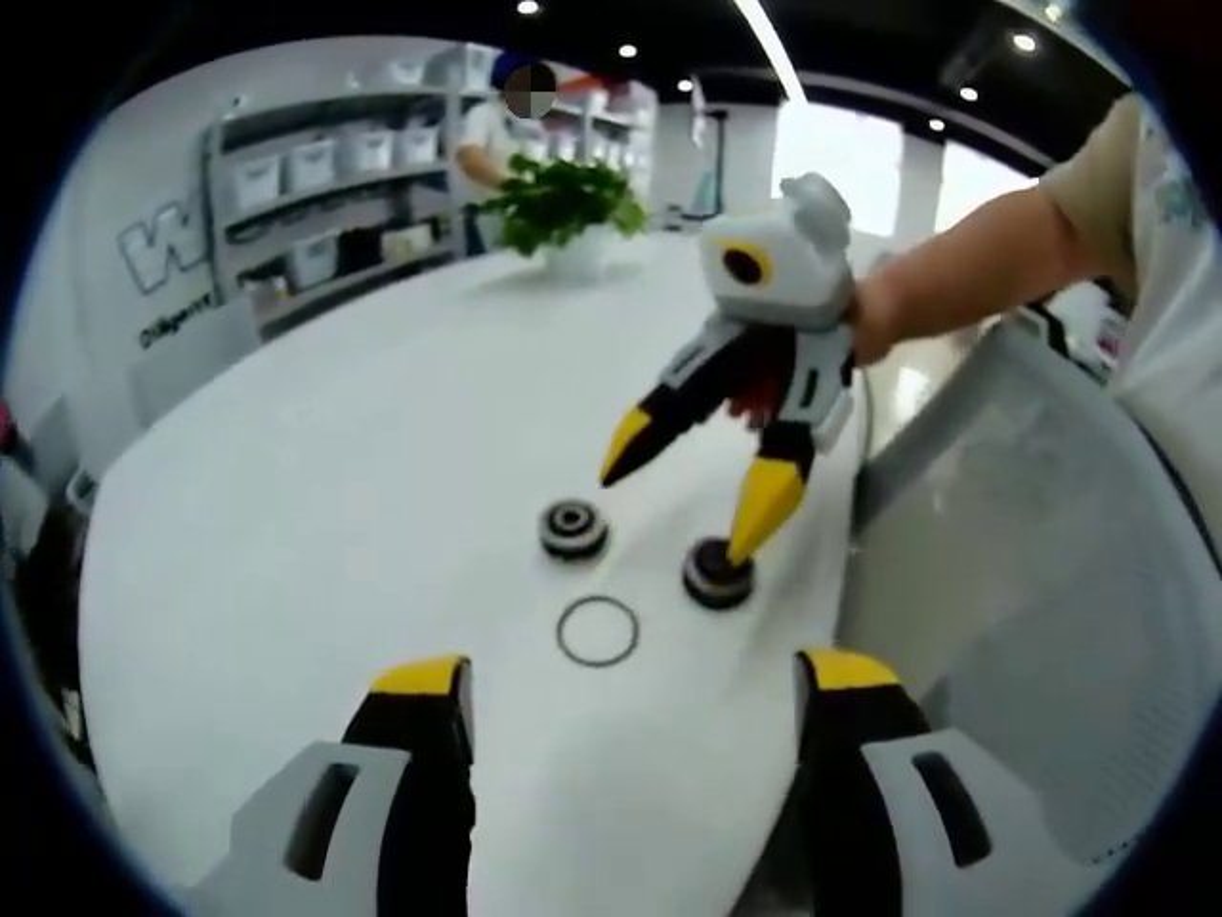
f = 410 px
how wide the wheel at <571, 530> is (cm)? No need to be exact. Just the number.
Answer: 4
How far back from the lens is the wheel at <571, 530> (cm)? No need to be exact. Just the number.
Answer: 24
